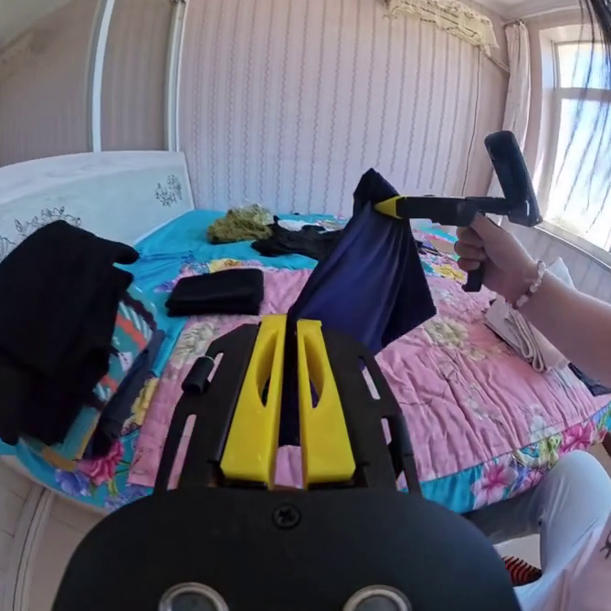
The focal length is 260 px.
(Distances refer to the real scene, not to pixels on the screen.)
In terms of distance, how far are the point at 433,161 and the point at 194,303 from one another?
241.0 cm

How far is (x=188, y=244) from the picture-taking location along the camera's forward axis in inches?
52.25

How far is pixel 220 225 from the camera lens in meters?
1.424

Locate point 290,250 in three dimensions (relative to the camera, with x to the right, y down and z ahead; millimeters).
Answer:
(-73, -275, 1272)

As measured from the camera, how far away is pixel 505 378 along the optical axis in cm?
60.8

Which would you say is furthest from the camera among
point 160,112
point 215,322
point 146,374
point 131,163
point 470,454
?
point 160,112

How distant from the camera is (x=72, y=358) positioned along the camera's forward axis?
0.259 meters

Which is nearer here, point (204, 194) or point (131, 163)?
point (131, 163)

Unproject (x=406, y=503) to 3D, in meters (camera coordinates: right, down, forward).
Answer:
(0.024, 0.045, 0.046)

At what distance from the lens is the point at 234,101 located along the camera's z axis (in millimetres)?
1657

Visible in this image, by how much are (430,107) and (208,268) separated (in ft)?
7.702

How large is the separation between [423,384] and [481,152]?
2.639 metres

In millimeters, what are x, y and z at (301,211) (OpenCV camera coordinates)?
(-31, -844, 2225)

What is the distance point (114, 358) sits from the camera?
34.9cm

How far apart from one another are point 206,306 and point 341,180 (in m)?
1.851

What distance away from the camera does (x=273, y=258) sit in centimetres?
121.4

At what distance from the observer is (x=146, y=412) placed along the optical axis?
0.438m

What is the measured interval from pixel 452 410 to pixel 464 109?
8.814 feet

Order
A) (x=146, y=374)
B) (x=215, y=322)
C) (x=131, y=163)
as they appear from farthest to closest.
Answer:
(x=131, y=163) → (x=215, y=322) → (x=146, y=374)

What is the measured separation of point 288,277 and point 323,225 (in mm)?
993

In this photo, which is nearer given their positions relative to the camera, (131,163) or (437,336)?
(437,336)

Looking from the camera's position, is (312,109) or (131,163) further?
(312,109)

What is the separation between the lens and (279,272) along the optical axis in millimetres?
1046
